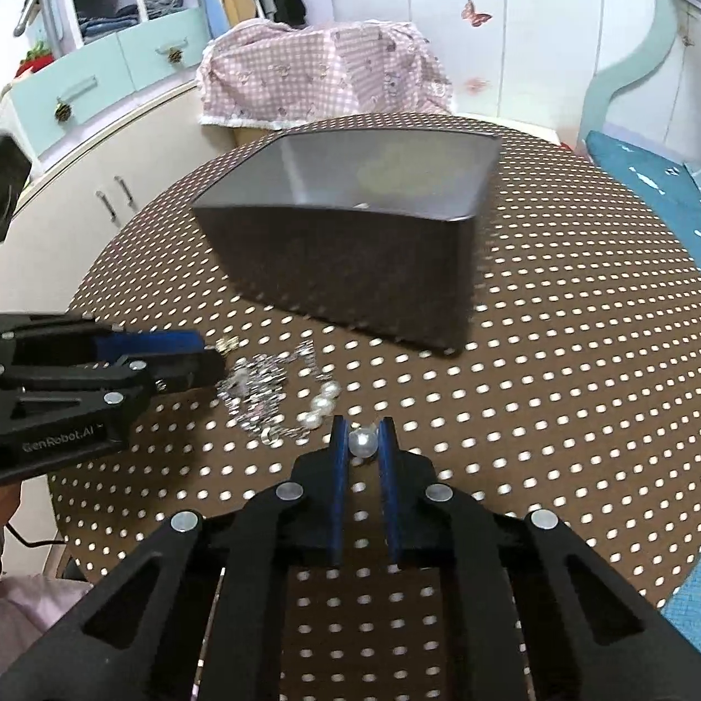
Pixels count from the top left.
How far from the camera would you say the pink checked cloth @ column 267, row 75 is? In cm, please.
74.8cm
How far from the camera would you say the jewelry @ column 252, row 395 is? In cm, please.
16.0cm
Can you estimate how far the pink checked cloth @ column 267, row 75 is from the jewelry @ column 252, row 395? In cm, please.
102.3cm
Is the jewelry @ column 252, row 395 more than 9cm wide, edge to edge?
no
